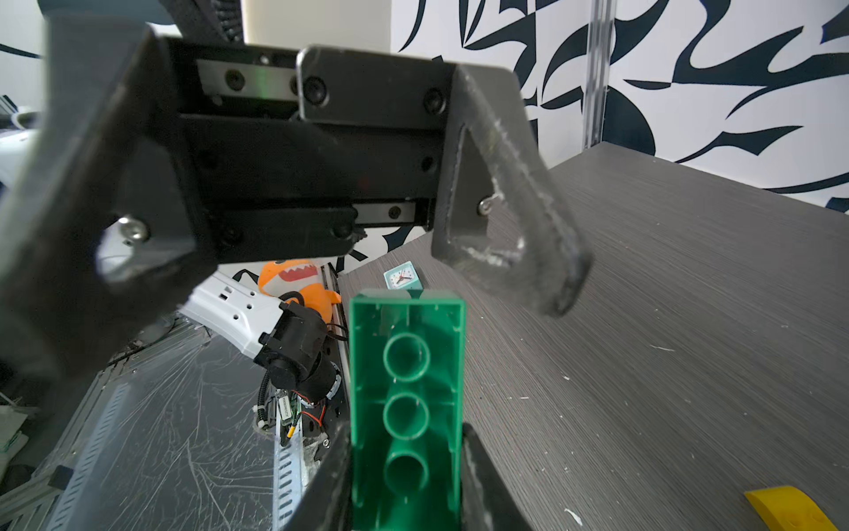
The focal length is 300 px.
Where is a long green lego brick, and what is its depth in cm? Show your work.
Location: (406, 367)
Edges: (352, 410), (461, 410)
Apparent span = 461 - 352 = 109 px
True span ≈ 2.9 cm
Depth = focal length · true span / apparent span = 300 · 2.9 / 109 = 8.0 cm
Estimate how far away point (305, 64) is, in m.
0.087
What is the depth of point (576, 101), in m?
0.715
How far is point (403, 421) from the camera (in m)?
0.079
